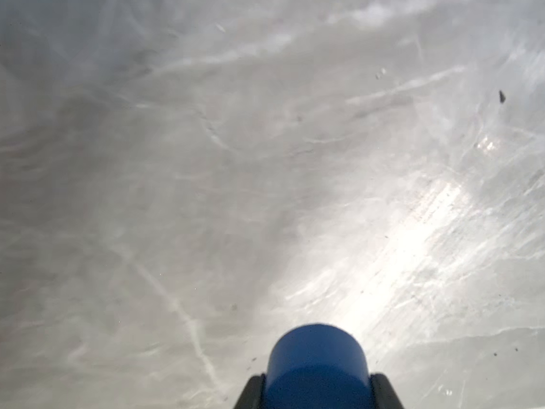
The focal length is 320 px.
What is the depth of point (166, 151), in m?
0.14
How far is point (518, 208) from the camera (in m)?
0.15
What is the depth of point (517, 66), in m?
0.14
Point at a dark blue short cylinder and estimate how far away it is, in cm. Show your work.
Pixel: (317, 386)
Endpoints: (265, 390), (370, 390)
Size in pixels = 370 - 265 = 105 px
Actual size: about 2.7 cm
Distance = focal length * actual size / size in pixels = 320 * 2.7 / 105 = 8.2 cm
